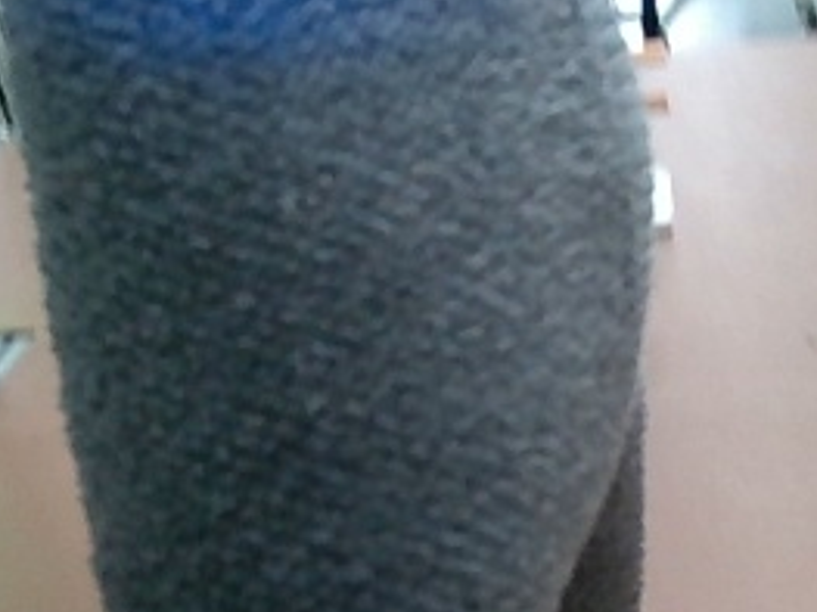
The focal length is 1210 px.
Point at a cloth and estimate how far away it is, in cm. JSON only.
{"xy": [333, 138], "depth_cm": 9.0}
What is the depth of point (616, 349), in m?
0.101
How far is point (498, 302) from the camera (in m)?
0.096
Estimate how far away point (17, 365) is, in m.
0.968
